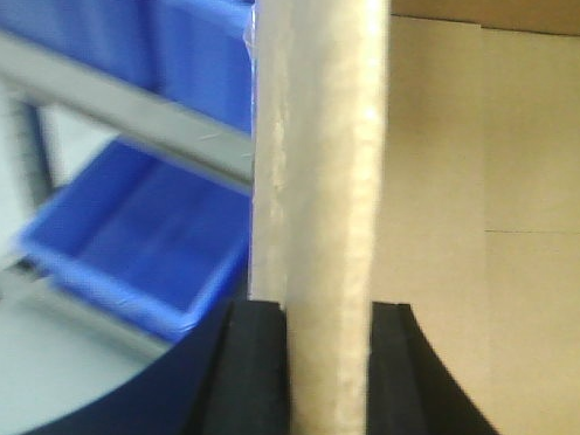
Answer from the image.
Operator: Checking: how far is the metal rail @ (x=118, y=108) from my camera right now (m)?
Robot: 0.709 m
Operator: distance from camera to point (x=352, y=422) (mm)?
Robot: 76 mm
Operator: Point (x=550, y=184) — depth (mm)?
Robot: 335 mm
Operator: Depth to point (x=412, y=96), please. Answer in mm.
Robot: 326 mm
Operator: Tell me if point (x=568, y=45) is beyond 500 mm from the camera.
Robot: no
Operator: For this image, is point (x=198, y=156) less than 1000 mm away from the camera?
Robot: yes
